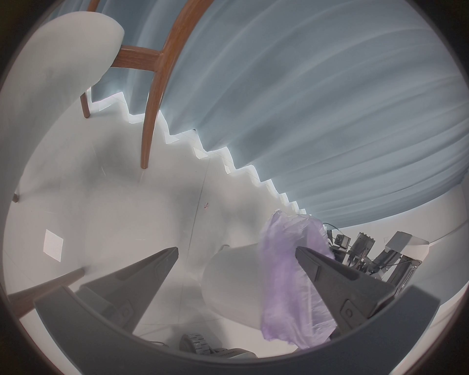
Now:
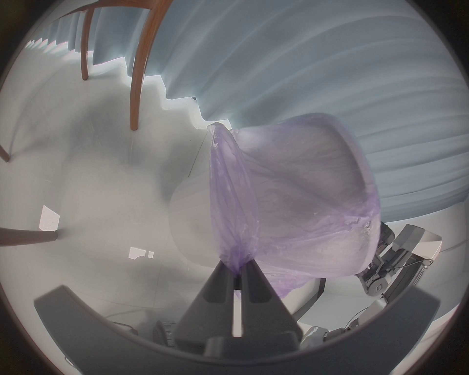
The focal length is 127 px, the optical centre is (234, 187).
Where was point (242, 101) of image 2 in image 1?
[239, 131]
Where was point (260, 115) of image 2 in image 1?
[255, 143]
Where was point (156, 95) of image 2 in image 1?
[160, 131]
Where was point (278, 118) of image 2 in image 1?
[272, 145]
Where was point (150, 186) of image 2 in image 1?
[166, 218]
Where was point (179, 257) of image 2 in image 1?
[197, 277]
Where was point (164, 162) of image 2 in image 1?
[175, 195]
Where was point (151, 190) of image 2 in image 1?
[167, 222]
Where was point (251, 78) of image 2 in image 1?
[246, 115]
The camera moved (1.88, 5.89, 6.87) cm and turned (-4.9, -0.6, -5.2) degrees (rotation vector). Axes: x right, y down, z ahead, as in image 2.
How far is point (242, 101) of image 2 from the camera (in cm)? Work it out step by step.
Match in image 1: (239, 131)
Lens distortion: too large to triangulate
Depth ≈ 46.4 cm
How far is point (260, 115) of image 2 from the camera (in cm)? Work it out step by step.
Match in image 1: (255, 143)
Lens distortion: too large to triangulate
Depth ≈ 49.3 cm
